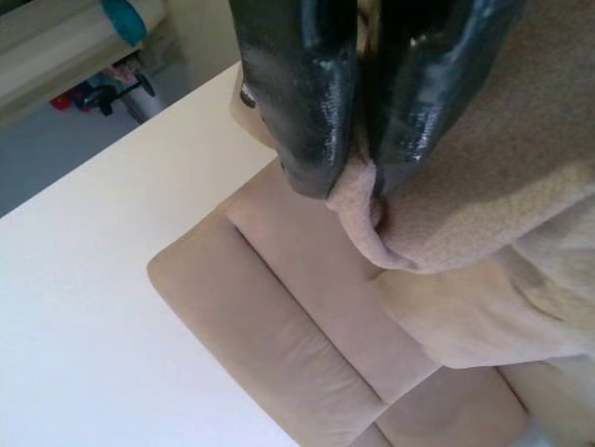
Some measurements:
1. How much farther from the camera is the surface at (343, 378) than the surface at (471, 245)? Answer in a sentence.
The extra depth of the surface at (343, 378) over the surface at (471, 245) is 81 centimeters.
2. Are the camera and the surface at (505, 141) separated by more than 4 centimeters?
Yes.
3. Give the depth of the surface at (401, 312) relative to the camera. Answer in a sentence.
The surface at (401, 312) has a depth from the camera of 82 centimeters.
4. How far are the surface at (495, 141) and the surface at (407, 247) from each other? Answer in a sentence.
distance from the surface at (495, 141) to the surface at (407, 247) is roughly 3 centimeters
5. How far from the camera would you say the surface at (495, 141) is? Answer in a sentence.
The surface at (495, 141) appears at a camera distance of 8 centimeters.
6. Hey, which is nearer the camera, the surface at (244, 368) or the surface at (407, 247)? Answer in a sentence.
Looking at the surface at (244, 368) and the surface at (407, 247), the camera sits closer to the surface at (407, 247).
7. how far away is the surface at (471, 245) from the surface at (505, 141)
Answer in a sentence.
The surface at (505, 141) and the surface at (471, 245) sit about 3 centimeters from each other.
